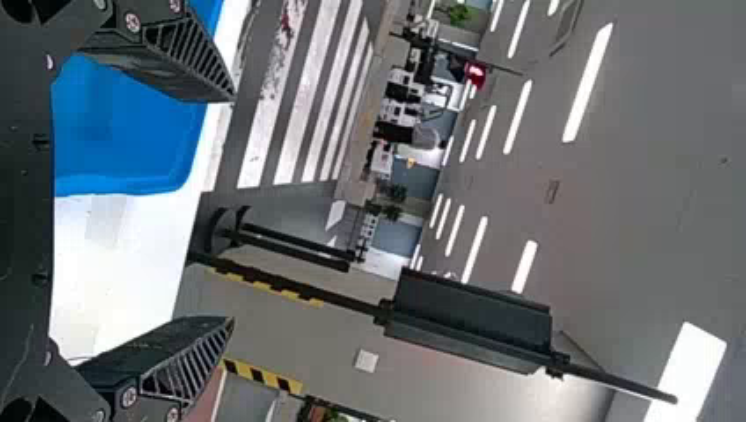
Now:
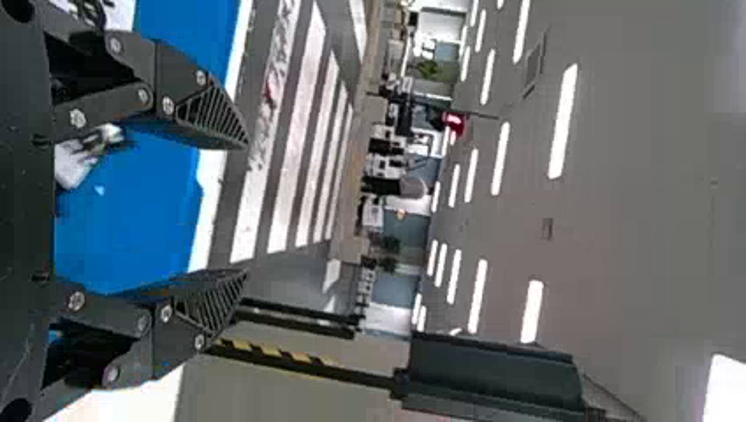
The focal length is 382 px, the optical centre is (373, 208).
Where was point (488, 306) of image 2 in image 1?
[482, 262]
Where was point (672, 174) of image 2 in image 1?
[684, 149]
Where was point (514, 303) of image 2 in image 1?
[508, 260]
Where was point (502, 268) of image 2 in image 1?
[501, 226]
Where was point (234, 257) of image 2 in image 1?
[241, 184]
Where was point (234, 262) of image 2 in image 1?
[240, 189]
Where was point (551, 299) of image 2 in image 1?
[542, 260]
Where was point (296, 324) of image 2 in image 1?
[295, 252]
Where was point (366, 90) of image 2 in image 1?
[389, 30]
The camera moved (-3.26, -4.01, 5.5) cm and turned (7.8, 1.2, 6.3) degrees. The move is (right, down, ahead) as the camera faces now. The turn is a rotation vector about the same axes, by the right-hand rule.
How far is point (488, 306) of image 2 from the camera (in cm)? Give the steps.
Match in image 1: (482, 262)
Lens distortion: small
Without the rotation = (482, 262) rotated by (-7.8, -1.2, -6.3) degrees = (484, 304)
Disparity in x = 484 - 488 = -4 px, too small to triangulate
Estimated depth ≈ 552.1 cm
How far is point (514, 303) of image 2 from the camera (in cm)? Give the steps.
Match in image 1: (508, 260)
Lens distortion: small
Without the rotation = (508, 260) rotated by (-7.8, -1.2, -6.3) degrees = (510, 298)
Disparity in y = 298 - 303 = -5 px, too small to triangulate
Estimated depth ≈ 455.9 cm
